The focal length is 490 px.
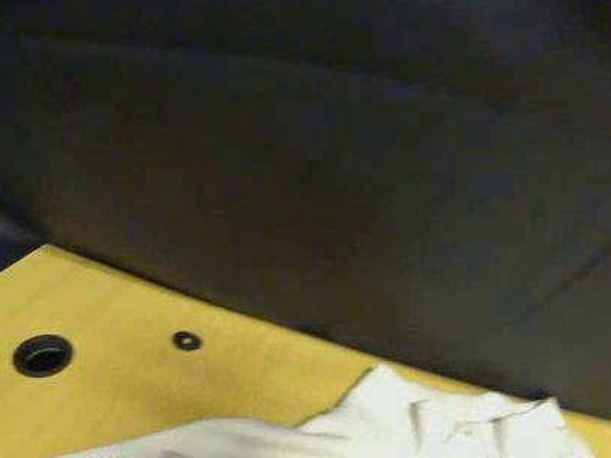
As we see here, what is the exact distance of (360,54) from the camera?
21.0cm

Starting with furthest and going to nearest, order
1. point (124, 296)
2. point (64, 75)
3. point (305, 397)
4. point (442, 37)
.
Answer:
point (124, 296), point (305, 397), point (64, 75), point (442, 37)

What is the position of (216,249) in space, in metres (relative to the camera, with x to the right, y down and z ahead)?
(-0.067, 0.017, 0.356)

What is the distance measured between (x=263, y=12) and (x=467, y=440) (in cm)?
32.2

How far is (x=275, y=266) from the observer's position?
1.135ft

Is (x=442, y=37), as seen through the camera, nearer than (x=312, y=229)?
Yes

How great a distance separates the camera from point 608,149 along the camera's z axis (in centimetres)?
19.1

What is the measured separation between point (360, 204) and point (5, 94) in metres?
0.287

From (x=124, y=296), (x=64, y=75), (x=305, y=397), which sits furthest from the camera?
(x=124, y=296)

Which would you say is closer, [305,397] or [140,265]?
[305,397]

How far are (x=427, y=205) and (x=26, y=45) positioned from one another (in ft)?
0.935

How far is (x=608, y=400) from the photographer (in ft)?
1.024

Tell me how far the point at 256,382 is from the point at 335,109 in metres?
0.231

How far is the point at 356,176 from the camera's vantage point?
263 mm

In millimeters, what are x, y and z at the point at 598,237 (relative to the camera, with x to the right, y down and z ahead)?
(161, 1, 226)

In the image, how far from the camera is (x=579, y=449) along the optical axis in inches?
11.04

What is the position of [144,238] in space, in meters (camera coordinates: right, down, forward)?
(-0.135, 0.008, 0.387)

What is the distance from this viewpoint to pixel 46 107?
307 mm

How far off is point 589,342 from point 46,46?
427 mm

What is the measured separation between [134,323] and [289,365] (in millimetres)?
143

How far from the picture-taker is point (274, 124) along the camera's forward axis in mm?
257

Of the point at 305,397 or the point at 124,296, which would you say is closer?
the point at 305,397

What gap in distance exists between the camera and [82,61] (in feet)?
0.860
